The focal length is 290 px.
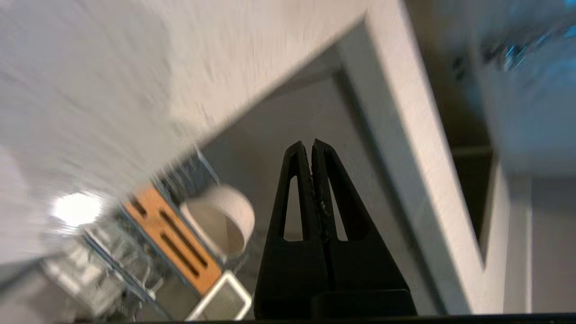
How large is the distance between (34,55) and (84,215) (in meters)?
0.064

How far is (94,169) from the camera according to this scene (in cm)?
11.9

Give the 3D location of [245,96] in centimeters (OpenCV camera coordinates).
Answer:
(-2.7, -4.3, 18.4)

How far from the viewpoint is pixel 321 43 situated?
255mm

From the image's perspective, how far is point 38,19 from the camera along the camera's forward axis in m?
0.113

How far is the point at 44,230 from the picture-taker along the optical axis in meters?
0.105

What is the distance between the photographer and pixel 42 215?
106 mm

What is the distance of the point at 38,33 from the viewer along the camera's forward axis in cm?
11.2

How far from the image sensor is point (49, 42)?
0.114m

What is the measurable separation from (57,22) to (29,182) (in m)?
0.065

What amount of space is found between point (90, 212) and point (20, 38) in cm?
7.0

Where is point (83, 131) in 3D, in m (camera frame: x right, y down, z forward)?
(-0.083, -0.014, 0.118)

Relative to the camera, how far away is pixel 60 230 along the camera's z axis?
109mm

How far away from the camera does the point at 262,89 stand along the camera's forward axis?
0.196m

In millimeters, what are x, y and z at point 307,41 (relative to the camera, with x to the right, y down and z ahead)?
(16, -102, 240)
